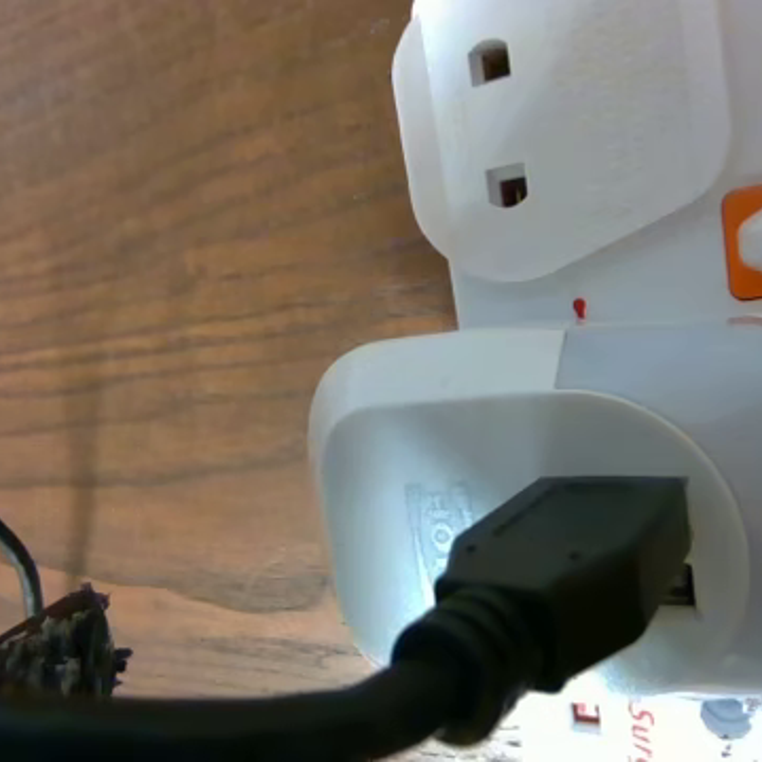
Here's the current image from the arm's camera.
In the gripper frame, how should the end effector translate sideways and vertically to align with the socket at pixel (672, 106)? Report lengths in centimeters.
You'd move 3.3 centimeters to the right and 6.6 centimeters up.

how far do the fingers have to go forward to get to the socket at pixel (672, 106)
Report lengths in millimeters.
Around 28 millimeters to go.

